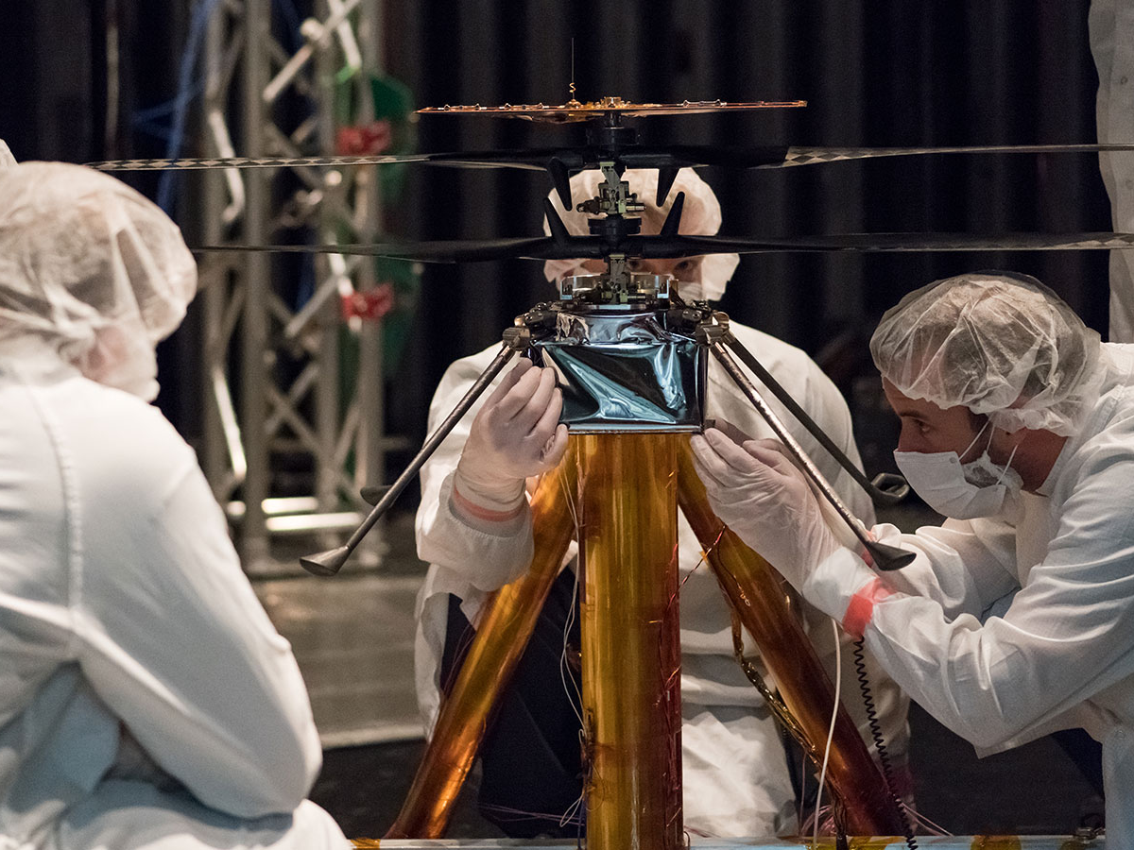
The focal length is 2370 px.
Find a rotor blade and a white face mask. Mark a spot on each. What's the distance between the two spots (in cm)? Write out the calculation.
Rotor blade: at (577, 159), depth ≈ 258.9 cm
White face mask: at (959, 482), depth ≈ 274.5 cm
Gap in the image plane ≈ 57.1 cm
Depth gap = 274.5 − 258.9 = 15.6 cm
Total distance = √(gap in the image plane² + depth gap²) = √(57.1² + 15.6²) = 59.2 cm
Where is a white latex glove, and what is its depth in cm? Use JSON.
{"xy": [765, 502], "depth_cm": 269.7}
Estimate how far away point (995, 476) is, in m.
2.747
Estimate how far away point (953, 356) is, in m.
2.652
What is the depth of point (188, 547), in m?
2.198
